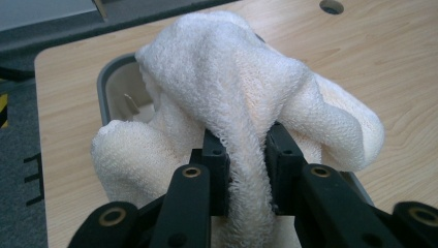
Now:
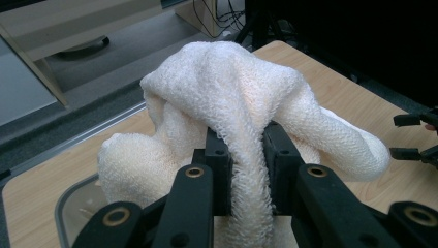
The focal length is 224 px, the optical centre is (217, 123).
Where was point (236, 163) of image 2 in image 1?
moved
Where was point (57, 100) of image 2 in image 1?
[96, 9]
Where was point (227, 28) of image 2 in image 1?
out of view
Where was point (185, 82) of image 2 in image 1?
moved
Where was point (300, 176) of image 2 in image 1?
on the gripper
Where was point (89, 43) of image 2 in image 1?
out of view
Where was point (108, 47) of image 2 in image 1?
out of view
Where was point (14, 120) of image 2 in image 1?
[52, 20]
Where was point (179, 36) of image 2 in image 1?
out of view
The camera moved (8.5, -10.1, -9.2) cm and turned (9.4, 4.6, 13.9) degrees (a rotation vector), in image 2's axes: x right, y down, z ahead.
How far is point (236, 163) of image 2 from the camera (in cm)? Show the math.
Same point in image 1: it moved, so can't triangulate
Depth by eye ≈ 8.1 cm
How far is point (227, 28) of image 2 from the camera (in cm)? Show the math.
Same point in image 1: out of view, so can't triangulate
Depth by eye ≈ 178.5 cm
